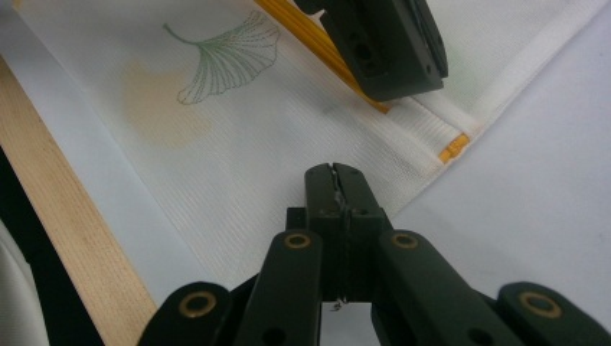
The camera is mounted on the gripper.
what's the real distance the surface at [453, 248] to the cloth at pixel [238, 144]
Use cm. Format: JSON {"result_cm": 8.6}
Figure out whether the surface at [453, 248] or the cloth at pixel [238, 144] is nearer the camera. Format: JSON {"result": "surface at [453, 248]"}
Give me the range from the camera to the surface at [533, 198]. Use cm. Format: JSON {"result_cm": 10.6}
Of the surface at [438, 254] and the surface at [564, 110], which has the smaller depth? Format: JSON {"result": "surface at [438, 254]"}
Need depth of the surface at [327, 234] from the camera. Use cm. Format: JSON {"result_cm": 7.3}
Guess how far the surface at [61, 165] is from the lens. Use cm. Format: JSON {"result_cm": 13.1}
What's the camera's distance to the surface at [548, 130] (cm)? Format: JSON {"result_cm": 11.3}
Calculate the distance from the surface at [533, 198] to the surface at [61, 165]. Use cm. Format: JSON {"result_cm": 18.3}
